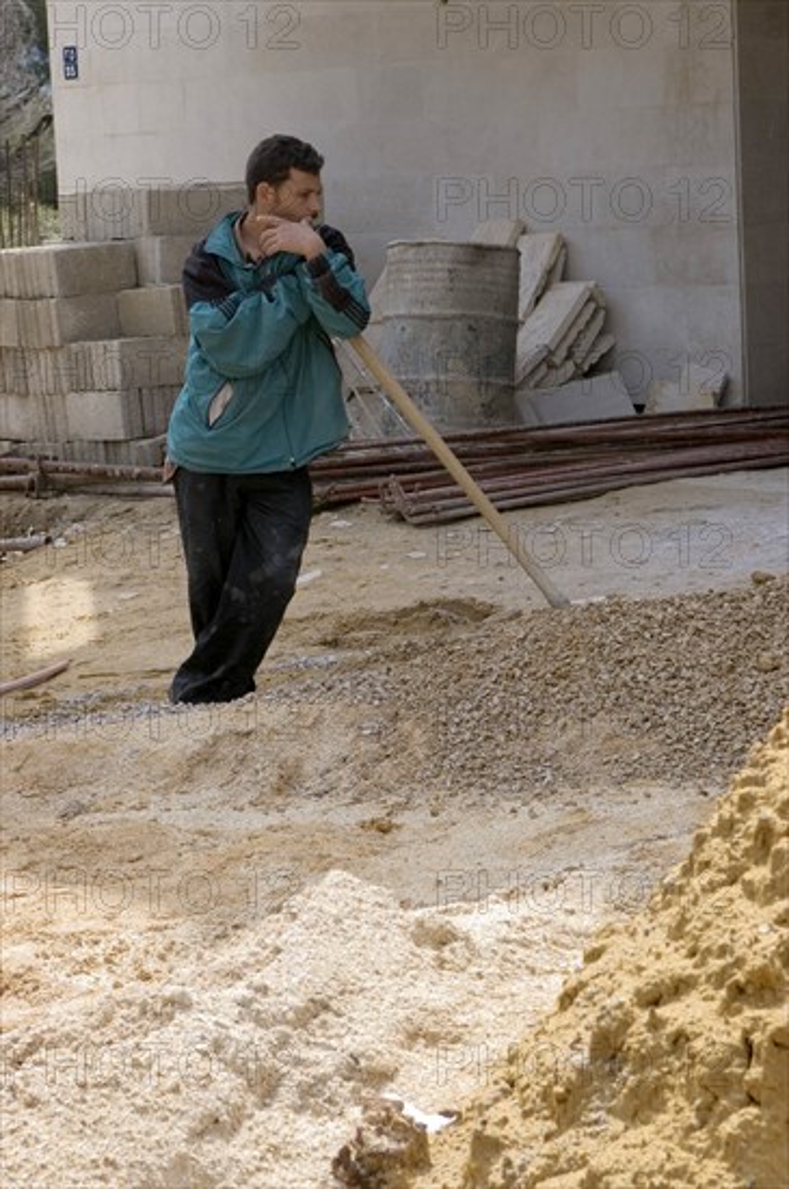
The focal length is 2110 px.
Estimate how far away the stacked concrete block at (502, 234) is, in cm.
1418.8
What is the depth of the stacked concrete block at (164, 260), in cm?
1236.7
